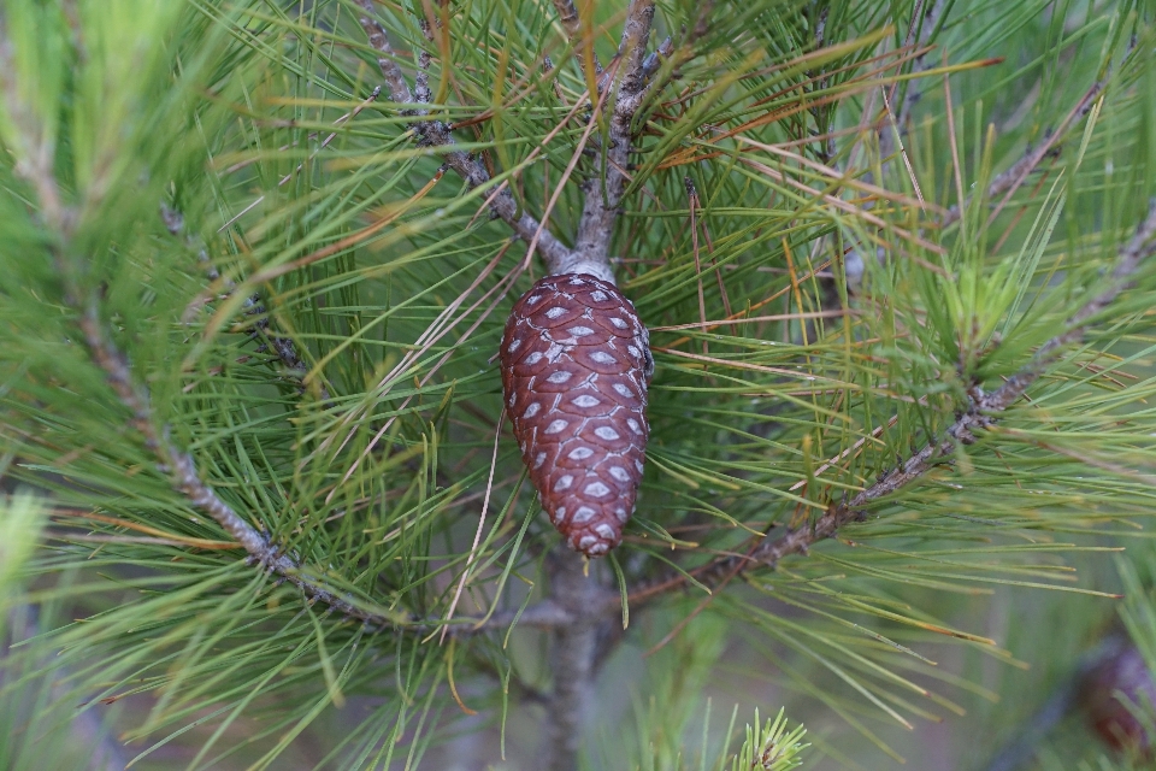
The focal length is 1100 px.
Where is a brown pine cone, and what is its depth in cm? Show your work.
Position in the image: (578, 404)
Edges: (566, 274), (595, 555)
Span in the image = √((595 − 566)² + (555 − 274)²) = 282 px
True span ≈ 8.8 cm
Distance = focal length × true span / span in the image = 1100 × 8.8 / 282 = 34.3 cm
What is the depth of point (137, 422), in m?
0.283
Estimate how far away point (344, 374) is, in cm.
37.7
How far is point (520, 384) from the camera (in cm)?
34.9
